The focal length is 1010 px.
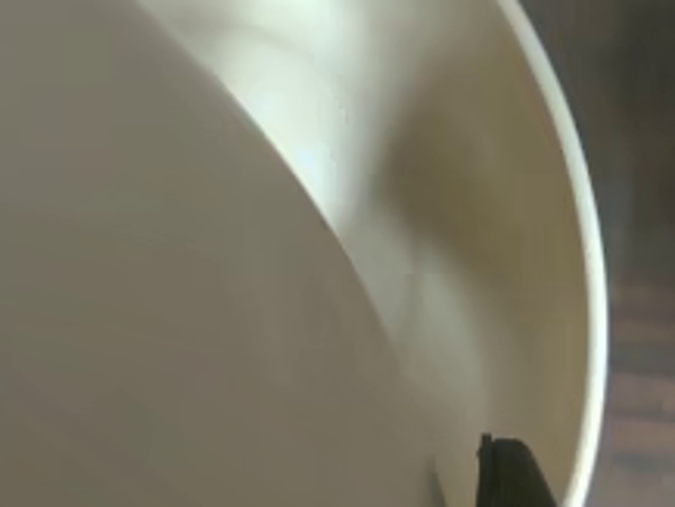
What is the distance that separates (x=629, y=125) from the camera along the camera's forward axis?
0.623ft

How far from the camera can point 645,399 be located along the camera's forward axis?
0.198 m

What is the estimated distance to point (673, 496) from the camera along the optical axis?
0.653 feet

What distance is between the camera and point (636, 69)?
0.188m

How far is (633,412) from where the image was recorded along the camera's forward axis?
19.9 cm
